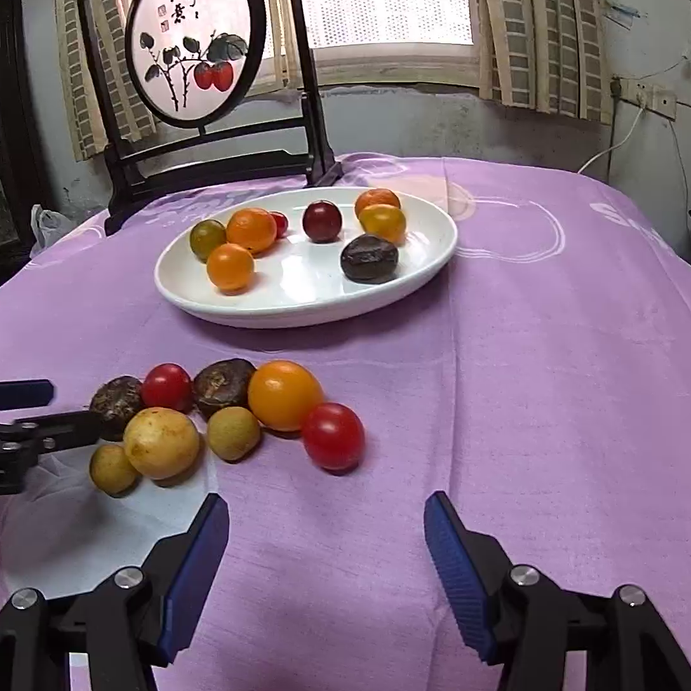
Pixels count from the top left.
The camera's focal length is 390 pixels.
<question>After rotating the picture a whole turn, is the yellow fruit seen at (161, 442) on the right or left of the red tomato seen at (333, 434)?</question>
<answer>left</answer>
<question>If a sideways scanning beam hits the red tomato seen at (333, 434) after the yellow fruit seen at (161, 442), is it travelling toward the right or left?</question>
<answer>right</answer>
